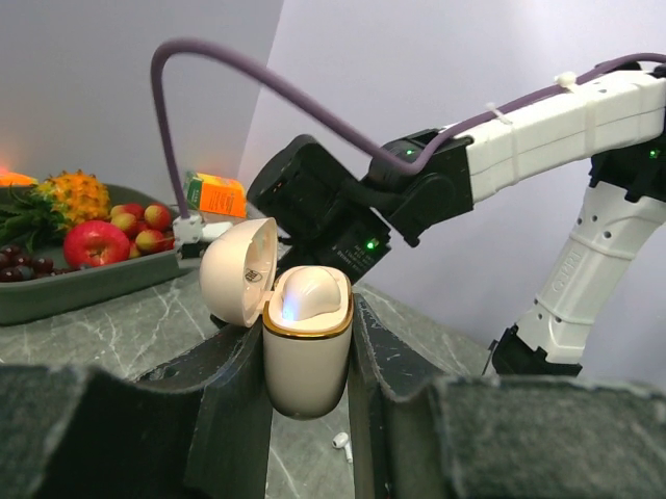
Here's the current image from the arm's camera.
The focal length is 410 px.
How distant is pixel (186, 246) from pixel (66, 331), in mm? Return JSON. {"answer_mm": 234}
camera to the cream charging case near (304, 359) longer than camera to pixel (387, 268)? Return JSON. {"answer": false}
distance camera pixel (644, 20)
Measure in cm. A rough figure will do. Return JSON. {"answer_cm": 60}
